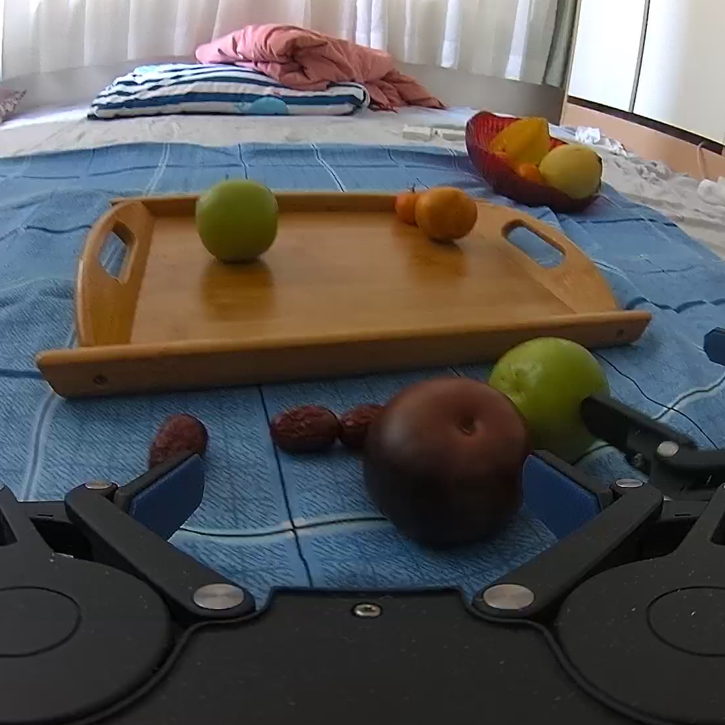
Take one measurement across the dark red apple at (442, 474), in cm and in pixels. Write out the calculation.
True size ≈ 6.2 cm
Edges: (429, 546), (460, 378)
Size in pixels = sqrt((460 - 429)^2 + (546 - 378)^2) = 171 px
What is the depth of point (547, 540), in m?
0.171
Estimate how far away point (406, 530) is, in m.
0.164
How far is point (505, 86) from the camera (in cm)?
177.1
